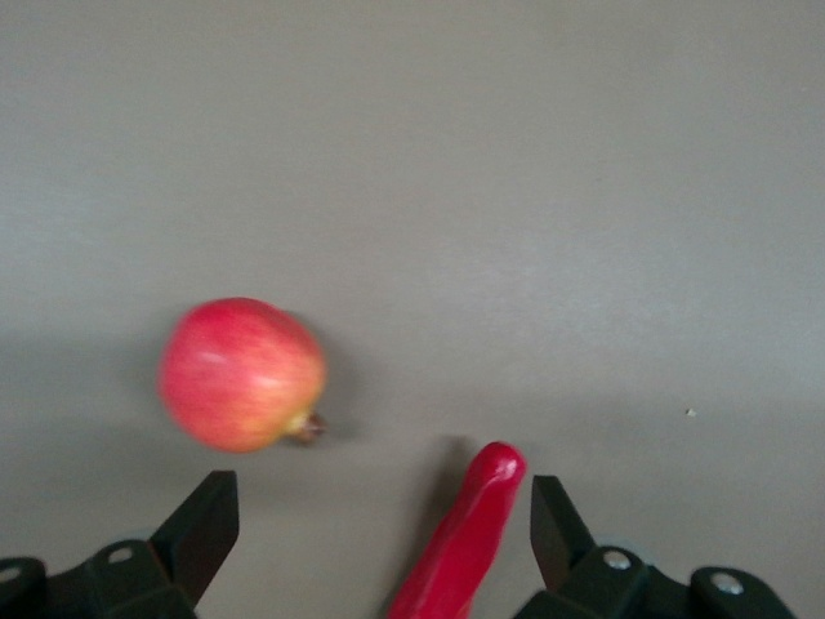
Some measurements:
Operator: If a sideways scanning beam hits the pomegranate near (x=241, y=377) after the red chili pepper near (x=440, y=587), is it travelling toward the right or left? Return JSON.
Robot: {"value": "left"}
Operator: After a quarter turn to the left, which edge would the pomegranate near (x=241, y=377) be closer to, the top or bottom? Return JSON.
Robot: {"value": "bottom"}
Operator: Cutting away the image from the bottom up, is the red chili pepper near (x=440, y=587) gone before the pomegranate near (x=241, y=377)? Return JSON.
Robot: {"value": "yes"}
